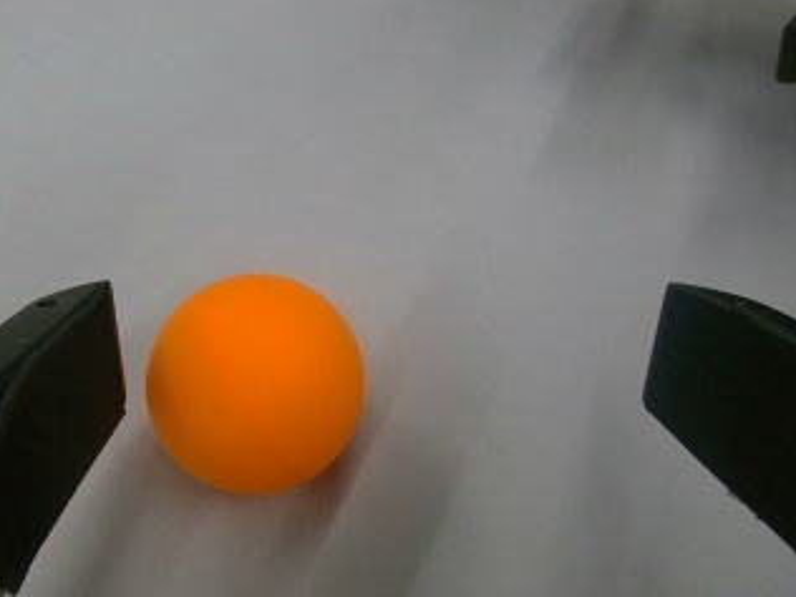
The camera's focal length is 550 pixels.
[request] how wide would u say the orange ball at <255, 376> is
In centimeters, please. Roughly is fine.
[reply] 4
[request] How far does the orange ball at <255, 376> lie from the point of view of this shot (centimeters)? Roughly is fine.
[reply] 9
